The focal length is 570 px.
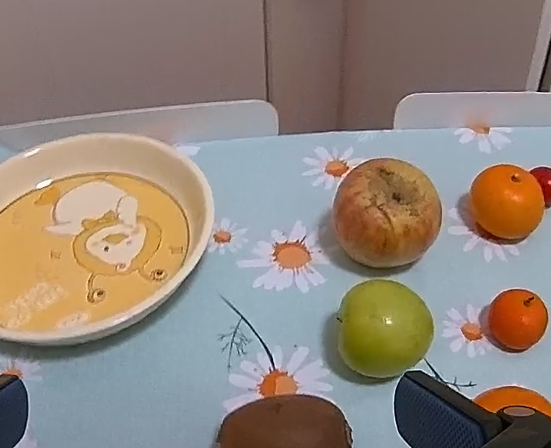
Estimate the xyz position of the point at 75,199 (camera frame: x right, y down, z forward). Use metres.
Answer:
(-0.155, -0.020, 0.426)

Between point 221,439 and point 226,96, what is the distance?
1251mm

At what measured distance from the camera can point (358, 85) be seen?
4.245ft

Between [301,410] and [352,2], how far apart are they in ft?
3.797

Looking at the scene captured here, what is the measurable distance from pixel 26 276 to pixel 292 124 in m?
1.226

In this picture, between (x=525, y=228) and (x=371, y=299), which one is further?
(x=525, y=228)

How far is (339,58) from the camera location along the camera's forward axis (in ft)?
4.626

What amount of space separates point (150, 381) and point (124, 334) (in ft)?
0.129

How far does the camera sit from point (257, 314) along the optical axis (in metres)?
0.358

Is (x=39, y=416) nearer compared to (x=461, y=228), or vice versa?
(x=39, y=416)

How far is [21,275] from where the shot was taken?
370mm

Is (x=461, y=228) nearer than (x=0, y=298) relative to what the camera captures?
No

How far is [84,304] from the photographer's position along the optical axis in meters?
0.353

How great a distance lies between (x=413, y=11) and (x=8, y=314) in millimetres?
793

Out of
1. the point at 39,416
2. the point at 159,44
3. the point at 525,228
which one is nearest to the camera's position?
the point at 39,416

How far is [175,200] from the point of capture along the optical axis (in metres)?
0.422

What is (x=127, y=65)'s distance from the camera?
4.395 ft

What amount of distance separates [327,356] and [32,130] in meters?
0.306

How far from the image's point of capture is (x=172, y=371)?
0.326 metres

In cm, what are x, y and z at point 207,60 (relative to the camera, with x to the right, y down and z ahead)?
(-16.1, -40.1, 136.2)

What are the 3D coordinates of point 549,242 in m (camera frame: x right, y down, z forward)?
(0.212, 0.012, 0.407)

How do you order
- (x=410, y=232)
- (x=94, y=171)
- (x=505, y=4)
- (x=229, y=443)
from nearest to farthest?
(x=229, y=443), (x=410, y=232), (x=94, y=171), (x=505, y=4)

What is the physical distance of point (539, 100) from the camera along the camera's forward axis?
496mm
